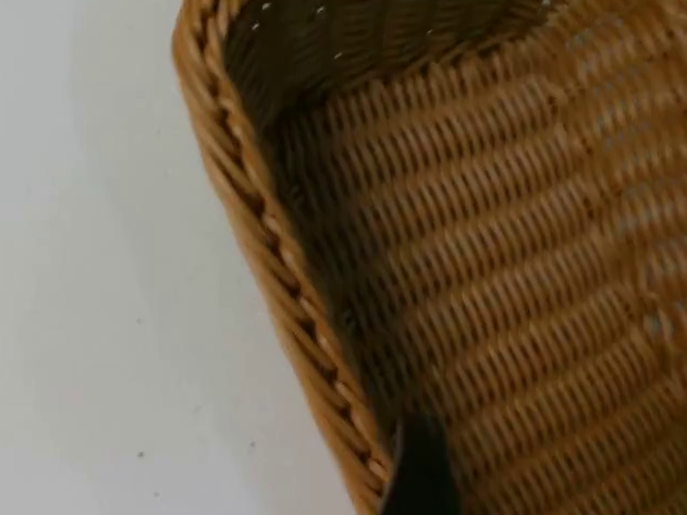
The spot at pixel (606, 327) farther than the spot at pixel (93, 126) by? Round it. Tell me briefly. 4 centimetres.
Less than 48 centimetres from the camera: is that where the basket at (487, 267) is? yes
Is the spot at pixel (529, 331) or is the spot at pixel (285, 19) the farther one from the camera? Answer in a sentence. The spot at pixel (529, 331), it's more distant.
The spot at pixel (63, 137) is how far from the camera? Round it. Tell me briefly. Somewhere near 23 centimetres.
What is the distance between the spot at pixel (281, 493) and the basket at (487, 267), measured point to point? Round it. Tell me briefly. About 12 centimetres, straight-line.
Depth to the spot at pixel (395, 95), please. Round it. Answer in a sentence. I'd say 26 centimetres.
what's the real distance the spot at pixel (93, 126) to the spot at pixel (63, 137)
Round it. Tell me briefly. ~1 centimetre
